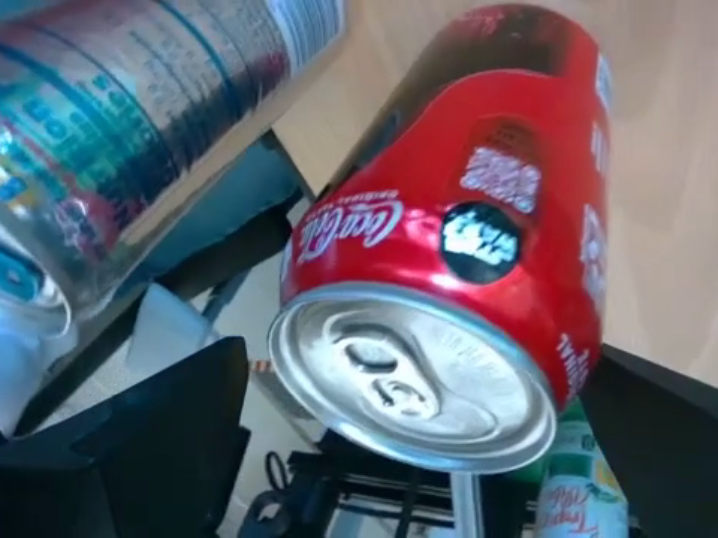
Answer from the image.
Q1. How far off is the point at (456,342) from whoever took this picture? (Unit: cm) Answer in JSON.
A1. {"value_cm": 8.0}

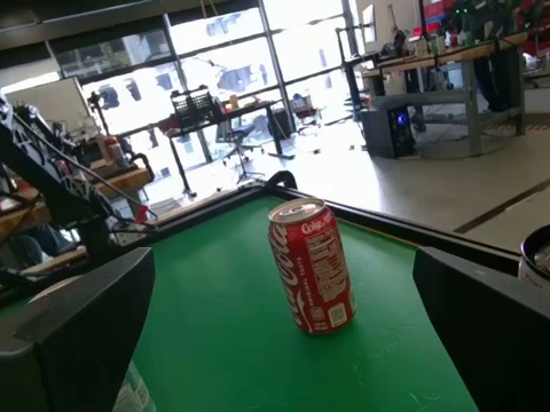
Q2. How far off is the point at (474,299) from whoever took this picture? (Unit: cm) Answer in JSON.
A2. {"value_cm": 9.2}

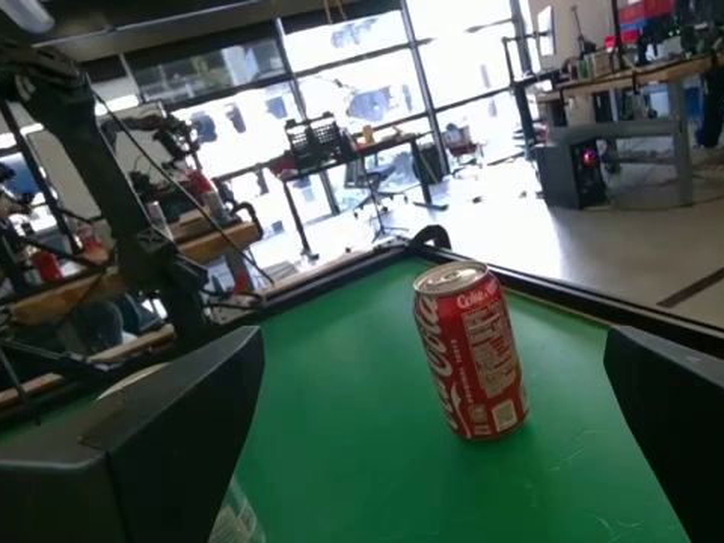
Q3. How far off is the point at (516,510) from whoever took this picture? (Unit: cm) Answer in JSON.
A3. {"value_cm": 27.7}

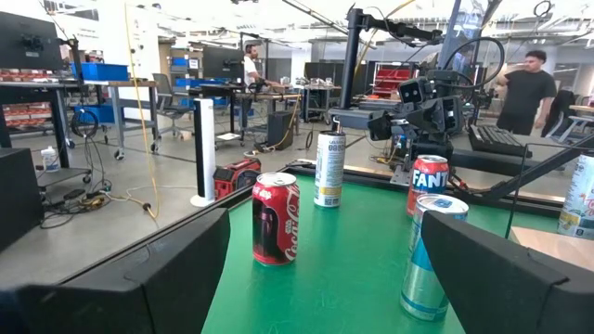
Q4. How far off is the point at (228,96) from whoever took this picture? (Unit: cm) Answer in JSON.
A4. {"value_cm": 463.0}

